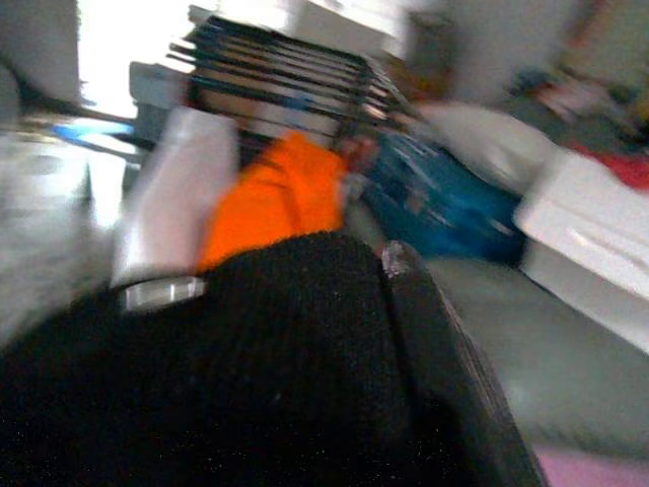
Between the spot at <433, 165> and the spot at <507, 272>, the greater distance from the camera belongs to the spot at <433, 165>.
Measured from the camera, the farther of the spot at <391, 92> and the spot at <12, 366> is the spot at <391, 92>.
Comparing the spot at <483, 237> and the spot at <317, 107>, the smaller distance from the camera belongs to the spot at <317, 107>.
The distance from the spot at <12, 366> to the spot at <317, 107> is 0.726 meters.
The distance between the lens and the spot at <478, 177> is 1.081 meters.
